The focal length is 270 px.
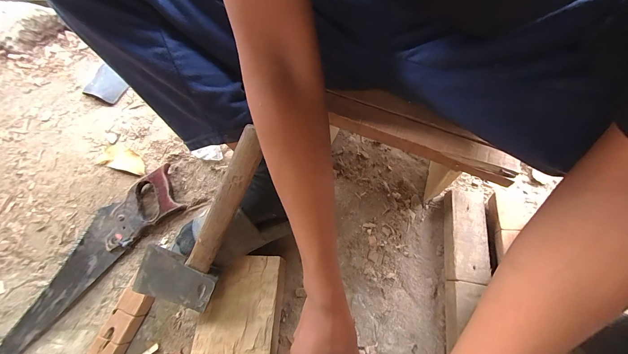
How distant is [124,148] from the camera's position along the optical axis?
554mm

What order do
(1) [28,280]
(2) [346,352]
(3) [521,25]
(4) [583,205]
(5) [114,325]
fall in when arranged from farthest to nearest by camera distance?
(1) [28,280] > (5) [114,325] > (2) [346,352] > (3) [521,25] > (4) [583,205]

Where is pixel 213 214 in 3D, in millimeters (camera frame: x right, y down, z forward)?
(-132, 50, 351)

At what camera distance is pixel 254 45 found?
201 millimetres

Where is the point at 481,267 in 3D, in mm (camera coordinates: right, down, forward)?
(261, 142, 416)

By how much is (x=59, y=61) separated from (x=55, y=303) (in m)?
0.60

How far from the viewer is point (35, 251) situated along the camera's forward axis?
1.594ft

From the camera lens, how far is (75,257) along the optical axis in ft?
1.54

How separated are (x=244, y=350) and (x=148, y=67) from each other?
38.5cm

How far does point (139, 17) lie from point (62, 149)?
44.7 centimetres

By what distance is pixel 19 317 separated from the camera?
1.442ft

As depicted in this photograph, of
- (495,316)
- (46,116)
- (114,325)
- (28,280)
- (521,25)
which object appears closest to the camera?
(495,316)

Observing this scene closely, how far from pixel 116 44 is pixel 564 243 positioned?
1.544 ft

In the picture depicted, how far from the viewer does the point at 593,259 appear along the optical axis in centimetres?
17.3

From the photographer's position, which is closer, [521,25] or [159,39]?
[521,25]

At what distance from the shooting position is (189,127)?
387 millimetres

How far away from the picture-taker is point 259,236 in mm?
420

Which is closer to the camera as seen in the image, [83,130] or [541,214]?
[541,214]

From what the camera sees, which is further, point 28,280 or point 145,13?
point 28,280

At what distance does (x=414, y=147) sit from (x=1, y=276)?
0.74 metres

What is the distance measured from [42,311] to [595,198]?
71.9 cm

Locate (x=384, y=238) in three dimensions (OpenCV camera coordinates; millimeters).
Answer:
(119, 104, 451)

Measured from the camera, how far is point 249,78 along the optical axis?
215mm
